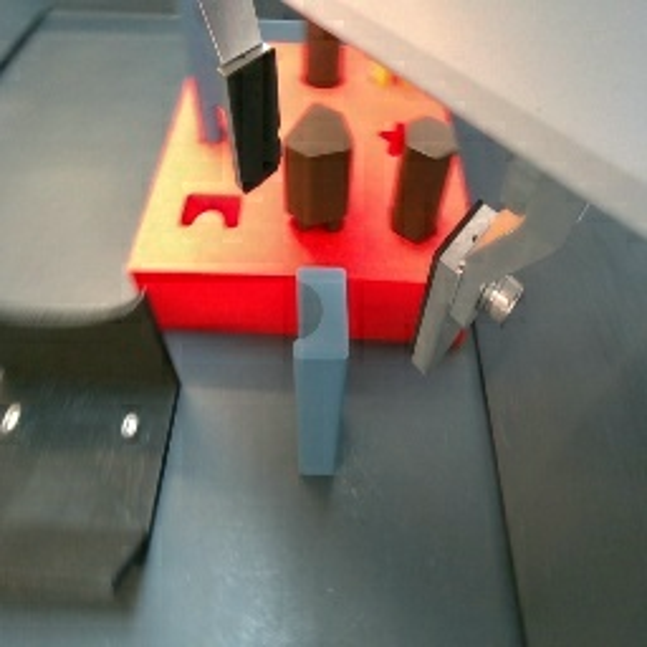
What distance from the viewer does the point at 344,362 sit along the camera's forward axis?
0.166 m

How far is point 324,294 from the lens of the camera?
0.179m

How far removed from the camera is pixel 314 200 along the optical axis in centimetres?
24.4

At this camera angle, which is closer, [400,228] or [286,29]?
[400,228]

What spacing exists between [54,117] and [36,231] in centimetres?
13.3

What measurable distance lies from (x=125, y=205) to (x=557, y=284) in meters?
0.345

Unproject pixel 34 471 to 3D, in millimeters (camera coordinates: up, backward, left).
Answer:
(-67, -234, 169)

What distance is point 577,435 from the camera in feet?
0.694

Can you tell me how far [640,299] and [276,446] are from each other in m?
0.215

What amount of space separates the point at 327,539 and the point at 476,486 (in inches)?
3.76

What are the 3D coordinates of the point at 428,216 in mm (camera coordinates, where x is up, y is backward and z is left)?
(52, -254, -73)

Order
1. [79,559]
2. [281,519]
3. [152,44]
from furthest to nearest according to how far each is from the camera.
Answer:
1. [152,44]
2. [281,519]
3. [79,559]

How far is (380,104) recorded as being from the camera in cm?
33.9

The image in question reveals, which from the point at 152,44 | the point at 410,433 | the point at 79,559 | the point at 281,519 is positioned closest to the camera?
the point at 79,559

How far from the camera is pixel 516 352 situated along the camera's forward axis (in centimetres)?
25.5

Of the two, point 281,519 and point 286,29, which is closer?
point 281,519

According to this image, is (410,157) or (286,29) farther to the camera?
(286,29)

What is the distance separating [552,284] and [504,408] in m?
0.067

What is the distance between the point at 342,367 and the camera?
0.551 feet

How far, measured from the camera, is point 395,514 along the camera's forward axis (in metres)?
0.234

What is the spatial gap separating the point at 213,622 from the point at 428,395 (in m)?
0.167

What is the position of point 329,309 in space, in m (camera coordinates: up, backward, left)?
(0.005, -0.175, -0.006)

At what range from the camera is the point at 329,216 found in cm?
25.6
